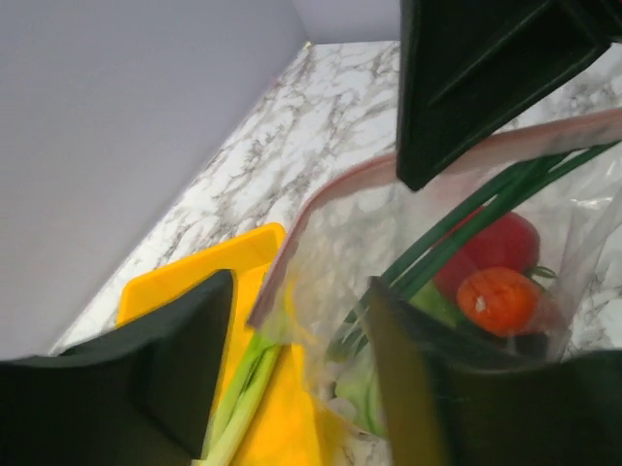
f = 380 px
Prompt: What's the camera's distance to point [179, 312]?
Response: 10.6 centimeters from the camera.

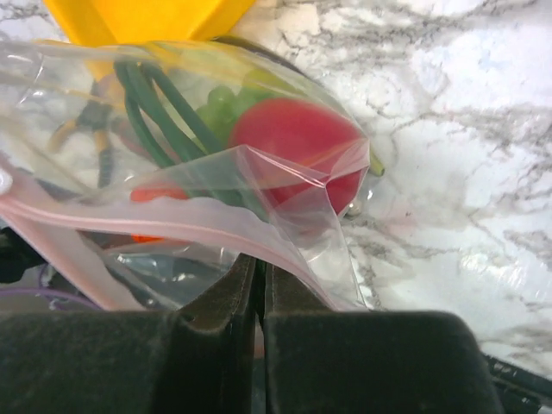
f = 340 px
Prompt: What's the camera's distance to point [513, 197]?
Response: 28.7 centimeters from the camera.

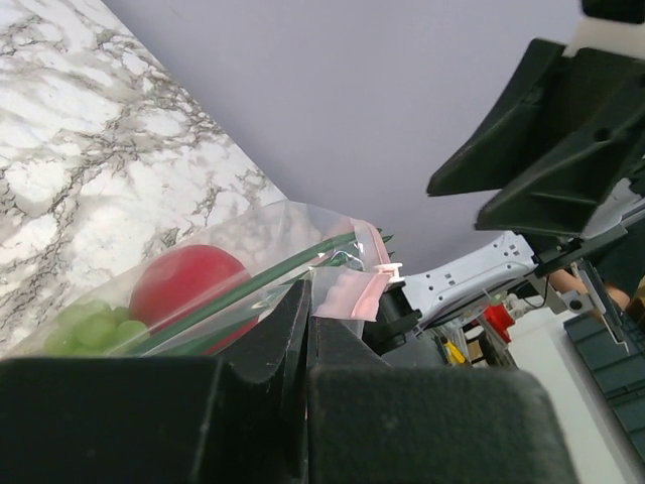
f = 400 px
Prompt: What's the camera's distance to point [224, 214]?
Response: 58.6 centimeters from the camera.

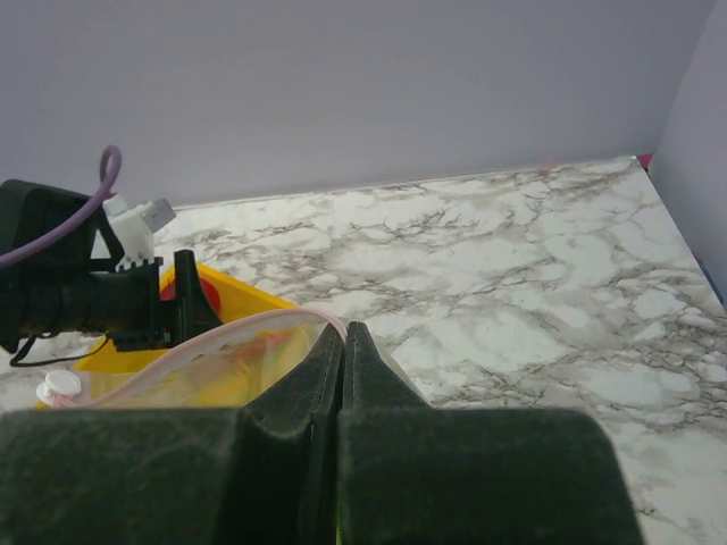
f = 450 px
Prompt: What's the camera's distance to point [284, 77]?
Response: 62.5 centimeters from the camera.

